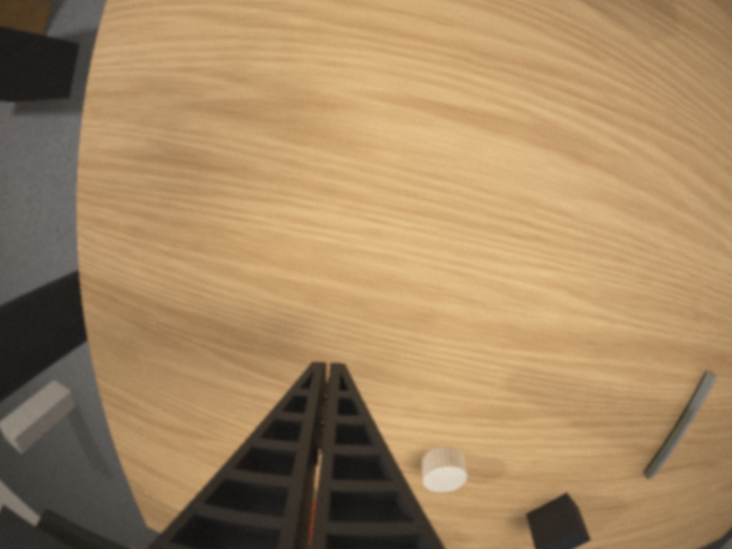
Is the spot at [22, 158] nearer to the camera than the cube at pixel [557, 527], or the other way round? Return JSON. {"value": "cube at pixel [557, 527]"}
Which is the closer of the two, the spot at [464, 353] or the spot at [15, 381]? Return JSON. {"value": "spot at [464, 353]"}
Distance of the cube at pixel [557, 527] relative to the spot at [628, 148] in cm? Return JSON. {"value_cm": 20.9}
depth from camera for the cap at pixel [444, 469]
Give it in cm. Return JSON. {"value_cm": 14.6}
Tell me the distance between the cap at pixel [444, 469] and the spot at [15, 381]. Give it in cm. Return JSON. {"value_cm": 38.9}
Q: distance between the spot at [321, 229] and the spot at [662, 54] in cm? Return JSON. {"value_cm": 16.9}
